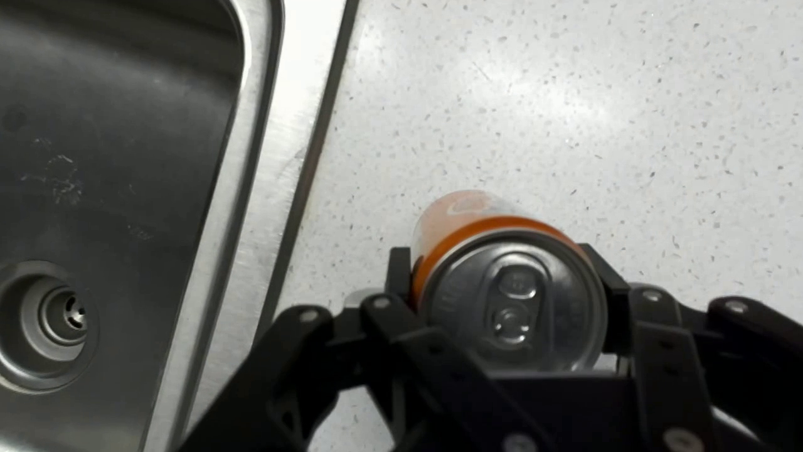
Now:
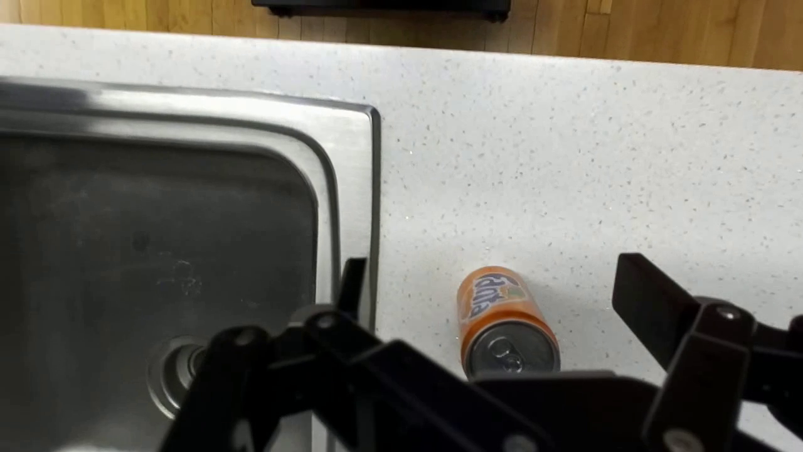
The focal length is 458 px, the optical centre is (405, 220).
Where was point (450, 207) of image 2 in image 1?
[438, 106]
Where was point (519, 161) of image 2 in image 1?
[553, 59]
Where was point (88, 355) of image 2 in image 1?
out of view
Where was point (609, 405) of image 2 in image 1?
on the gripper
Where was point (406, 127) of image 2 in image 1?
out of view
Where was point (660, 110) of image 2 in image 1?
[766, 29]
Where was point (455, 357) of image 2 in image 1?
hidden
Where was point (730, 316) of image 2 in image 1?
on the gripper
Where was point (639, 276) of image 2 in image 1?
on the gripper
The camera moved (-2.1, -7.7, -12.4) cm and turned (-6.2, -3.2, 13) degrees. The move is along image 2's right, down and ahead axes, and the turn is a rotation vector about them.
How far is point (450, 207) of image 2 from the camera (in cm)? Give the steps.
In image 1: (438, 106)
Lens distortion: small
Without the rotation = (438, 106) rotated by (6.2, 3.2, -13) degrees = (432, 44)
Shift in y = 44 − 207 = -163 px
Pixels from centre = 44 − 220 = -176 px
Depth = (focal length × move down − pixels from centre × move ahead) ÷ shift = (458 × (-7.7) − (-176) × (-12.4)) ÷ (-163) = (-3526.6 − 2182.4) ÷ (-163) = -5709 ÷ (-163) = 35.0 cm
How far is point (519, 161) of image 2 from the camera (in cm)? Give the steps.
In image 1: (553, 59)
Lens distortion: small
Without the rotation = (553, 59) rotated by (6.2, 3.2, -13) degrees = (541, -37)
Shift in y = -37 − 161 = -198 px
Pixels from centre = -37 − 220 = -257 px
Depth = (focal length × move down − pixels from centre × move ahead) ÷ shift = (458 × (-7.7) − (-257) × (-12.4)) ÷ (-198) = (-3526.6 − 3186.8) ÷ (-198) = -6713.4 ÷ (-198) = 33.9 cm
